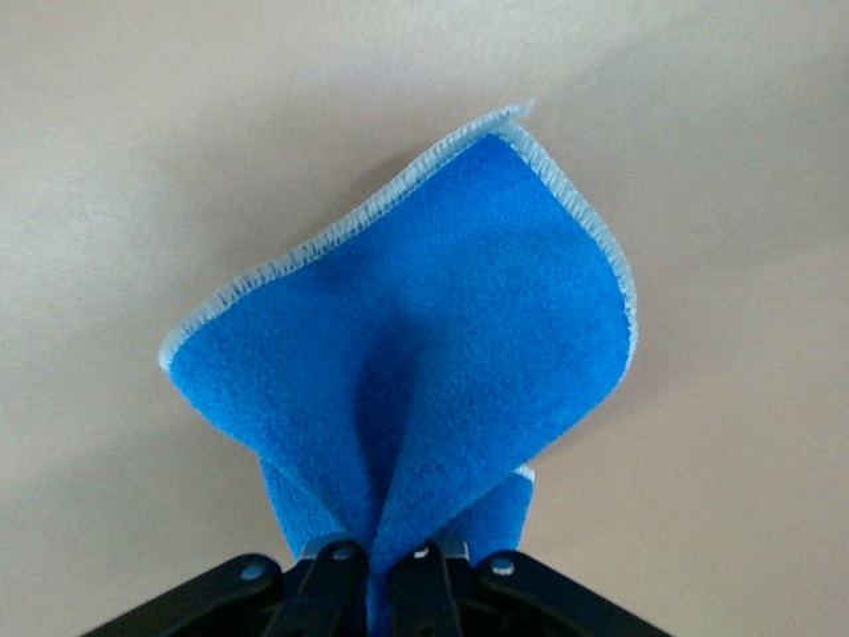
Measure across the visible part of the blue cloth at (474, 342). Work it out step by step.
True span ≈ 17.6 cm
Edge pixels: (268, 488), (616, 243)
Span in the image = √((616 − 268)² + (488 − 243)²) = 426 px
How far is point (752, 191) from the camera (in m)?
0.223
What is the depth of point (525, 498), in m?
0.270
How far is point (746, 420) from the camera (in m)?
0.275
